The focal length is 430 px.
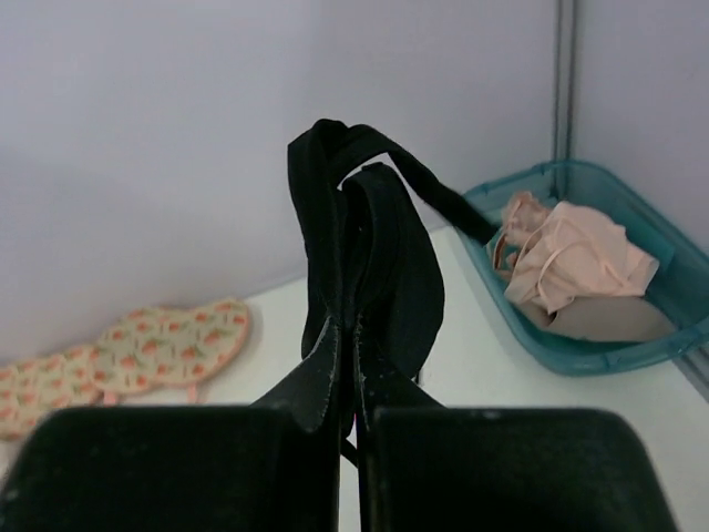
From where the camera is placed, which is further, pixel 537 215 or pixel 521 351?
pixel 537 215

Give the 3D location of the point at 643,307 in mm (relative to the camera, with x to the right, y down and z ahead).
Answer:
(348, 48, 514)

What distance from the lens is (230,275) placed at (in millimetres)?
814

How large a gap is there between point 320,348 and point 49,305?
877mm

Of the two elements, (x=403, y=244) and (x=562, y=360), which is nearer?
(x=403, y=244)

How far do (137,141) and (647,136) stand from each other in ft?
2.284

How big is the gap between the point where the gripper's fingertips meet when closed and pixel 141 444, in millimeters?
118

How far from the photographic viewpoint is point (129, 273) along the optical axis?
0.772m

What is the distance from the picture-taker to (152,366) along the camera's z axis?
2.383ft

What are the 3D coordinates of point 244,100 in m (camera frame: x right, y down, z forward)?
(-0.153, -0.235, 0.608)

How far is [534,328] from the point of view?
1.860ft

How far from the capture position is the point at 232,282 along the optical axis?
82.5cm

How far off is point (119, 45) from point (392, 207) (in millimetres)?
554

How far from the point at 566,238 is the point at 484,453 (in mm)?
609

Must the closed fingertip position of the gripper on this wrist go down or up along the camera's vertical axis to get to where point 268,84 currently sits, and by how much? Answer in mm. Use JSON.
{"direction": "up", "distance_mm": 274}

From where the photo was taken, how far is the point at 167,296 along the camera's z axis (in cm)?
82.2

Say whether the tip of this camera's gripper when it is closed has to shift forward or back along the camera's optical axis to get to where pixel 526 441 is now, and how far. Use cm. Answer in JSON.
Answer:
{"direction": "back", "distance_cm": 11.7}

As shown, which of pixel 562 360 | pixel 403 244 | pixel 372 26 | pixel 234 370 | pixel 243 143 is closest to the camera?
pixel 403 244

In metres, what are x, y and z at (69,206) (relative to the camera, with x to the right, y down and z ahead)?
(-0.442, -0.094, 0.669)

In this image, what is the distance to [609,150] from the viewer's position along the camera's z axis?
2.126 ft

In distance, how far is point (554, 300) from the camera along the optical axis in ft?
1.776

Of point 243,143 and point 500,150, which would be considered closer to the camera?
point 243,143

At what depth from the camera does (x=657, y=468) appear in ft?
1.522

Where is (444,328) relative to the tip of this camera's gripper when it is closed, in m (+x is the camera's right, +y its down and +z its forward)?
(0.143, 0.073, 0.513)

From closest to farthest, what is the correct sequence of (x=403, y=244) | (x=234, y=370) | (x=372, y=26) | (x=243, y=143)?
(x=403, y=244) < (x=372, y=26) < (x=243, y=143) < (x=234, y=370)

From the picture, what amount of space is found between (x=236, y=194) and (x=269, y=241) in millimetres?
109

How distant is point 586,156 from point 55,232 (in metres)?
0.881
